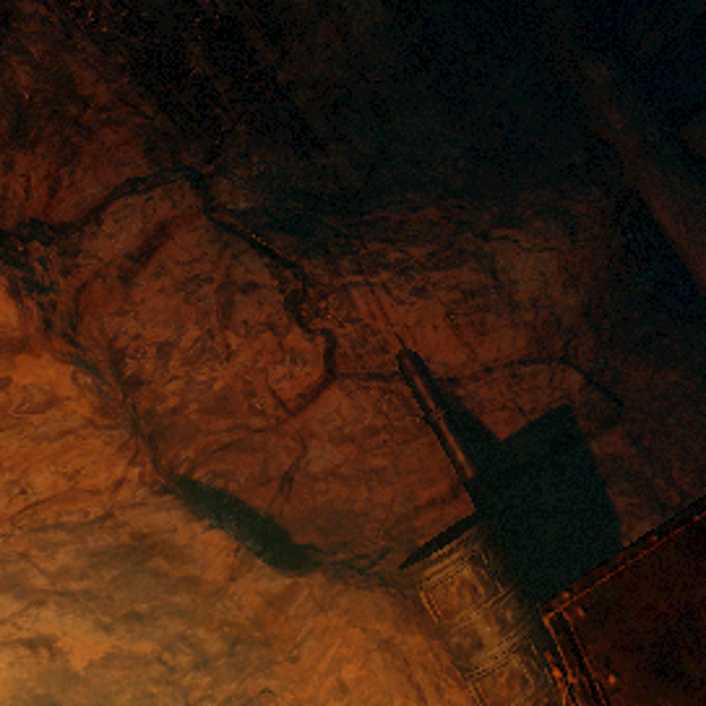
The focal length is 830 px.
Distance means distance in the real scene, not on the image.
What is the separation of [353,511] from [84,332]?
2.07 metres

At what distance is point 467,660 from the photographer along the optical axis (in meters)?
4.38

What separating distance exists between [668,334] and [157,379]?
334 centimetres

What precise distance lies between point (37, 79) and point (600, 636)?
4045mm

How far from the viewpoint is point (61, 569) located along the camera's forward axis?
17.3ft

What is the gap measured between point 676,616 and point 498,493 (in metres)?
3.49

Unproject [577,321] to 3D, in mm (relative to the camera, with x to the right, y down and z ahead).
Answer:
(1506, -220, 5480)

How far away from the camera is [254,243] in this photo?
218 inches

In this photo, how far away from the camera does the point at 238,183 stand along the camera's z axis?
18.4ft

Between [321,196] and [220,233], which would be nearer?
[220,233]

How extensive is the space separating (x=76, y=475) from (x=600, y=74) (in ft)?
12.4

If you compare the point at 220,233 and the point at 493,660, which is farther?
the point at 220,233

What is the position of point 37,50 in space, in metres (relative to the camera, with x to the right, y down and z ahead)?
(-1.68, -1.67, 4.64)

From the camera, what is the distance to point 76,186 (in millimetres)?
5183

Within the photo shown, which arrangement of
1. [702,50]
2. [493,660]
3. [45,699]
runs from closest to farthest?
1. [493,660]
2. [45,699]
3. [702,50]

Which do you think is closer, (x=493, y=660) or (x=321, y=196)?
(x=493, y=660)

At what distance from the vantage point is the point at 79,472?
5378 millimetres

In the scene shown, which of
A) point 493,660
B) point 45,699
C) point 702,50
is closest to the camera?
point 493,660

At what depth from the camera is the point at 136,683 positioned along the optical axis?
5.10 m

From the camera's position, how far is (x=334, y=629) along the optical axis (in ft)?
17.3

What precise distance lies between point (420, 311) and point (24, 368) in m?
2.19

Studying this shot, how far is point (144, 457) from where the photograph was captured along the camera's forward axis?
5573 mm

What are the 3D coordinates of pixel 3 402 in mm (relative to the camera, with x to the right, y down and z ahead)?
(-1799, 184, 5025)
